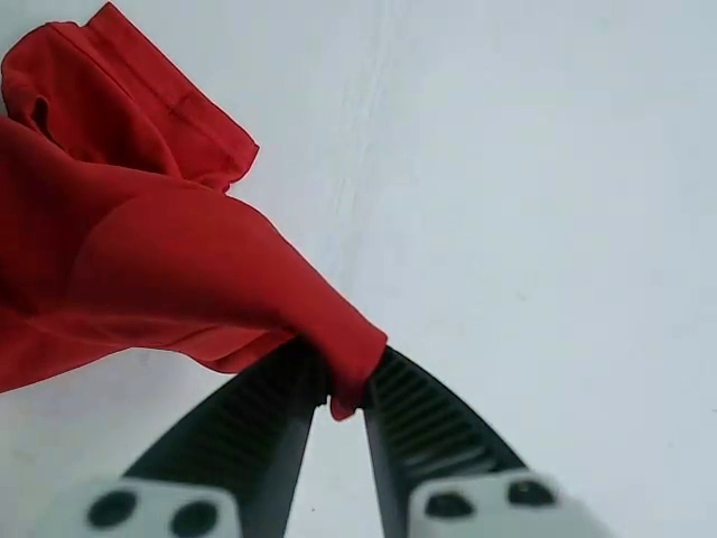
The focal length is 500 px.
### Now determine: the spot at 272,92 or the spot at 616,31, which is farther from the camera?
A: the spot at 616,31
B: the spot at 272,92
A

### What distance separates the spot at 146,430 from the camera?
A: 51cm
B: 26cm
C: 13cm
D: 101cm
B

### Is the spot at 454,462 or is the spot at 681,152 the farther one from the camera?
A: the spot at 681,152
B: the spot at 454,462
A

